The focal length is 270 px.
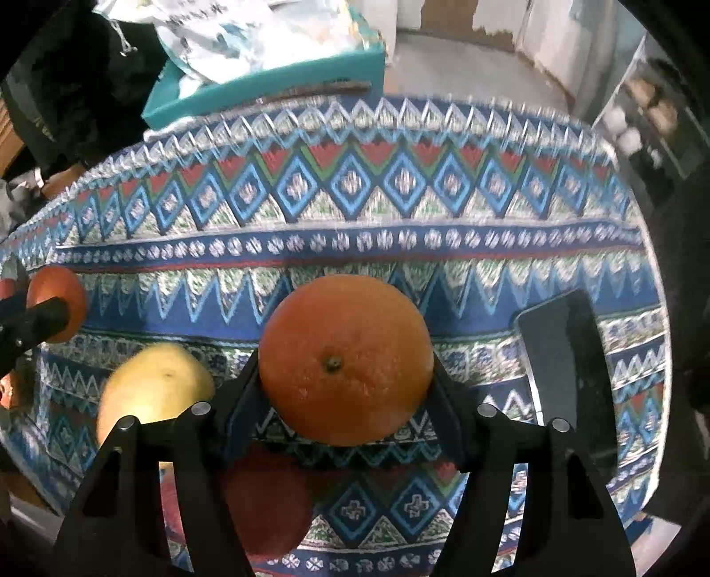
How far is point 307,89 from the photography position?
291mm

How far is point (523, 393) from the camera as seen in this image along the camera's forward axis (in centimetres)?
13.2

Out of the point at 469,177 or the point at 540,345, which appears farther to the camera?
the point at 469,177

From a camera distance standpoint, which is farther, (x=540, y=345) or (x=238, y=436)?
(x=540, y=345)

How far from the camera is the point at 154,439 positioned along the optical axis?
0.198ft

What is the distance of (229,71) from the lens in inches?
11.19

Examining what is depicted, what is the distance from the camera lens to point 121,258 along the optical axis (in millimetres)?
168

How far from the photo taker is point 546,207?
158 millimetres

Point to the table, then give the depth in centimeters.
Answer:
[355,212], 17.2 centimeters

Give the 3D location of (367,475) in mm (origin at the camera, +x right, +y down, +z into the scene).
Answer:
(13, 105, 127)

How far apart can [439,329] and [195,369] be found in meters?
0.135

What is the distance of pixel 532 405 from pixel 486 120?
0.677 feet

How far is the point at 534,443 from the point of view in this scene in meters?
0.058

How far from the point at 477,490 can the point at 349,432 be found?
1.99 inches

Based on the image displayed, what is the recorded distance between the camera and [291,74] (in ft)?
0.862

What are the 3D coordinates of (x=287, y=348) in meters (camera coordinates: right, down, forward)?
(-0.019, 0.021, 0.089)

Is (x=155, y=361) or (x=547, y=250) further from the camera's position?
(x=547, y=250)

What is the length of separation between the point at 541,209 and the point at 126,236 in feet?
1.076
